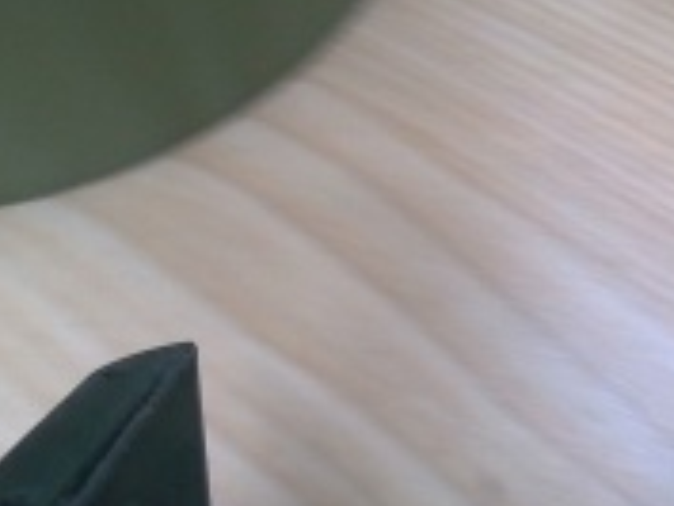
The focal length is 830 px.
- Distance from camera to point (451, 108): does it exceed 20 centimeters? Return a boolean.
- False
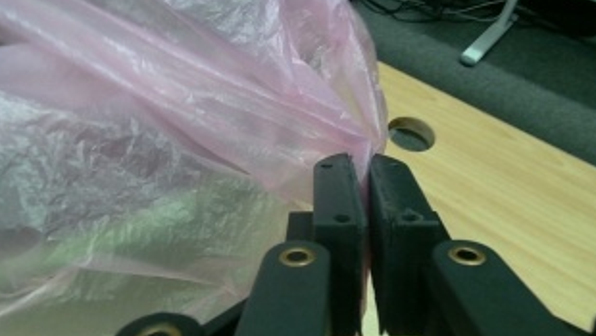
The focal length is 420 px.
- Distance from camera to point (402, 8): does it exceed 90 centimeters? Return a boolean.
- True
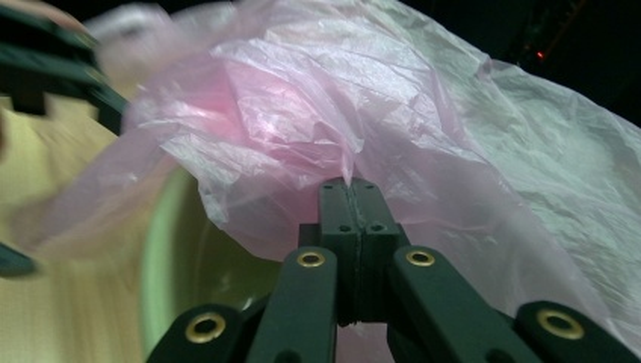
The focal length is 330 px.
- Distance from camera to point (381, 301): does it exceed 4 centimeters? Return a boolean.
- True
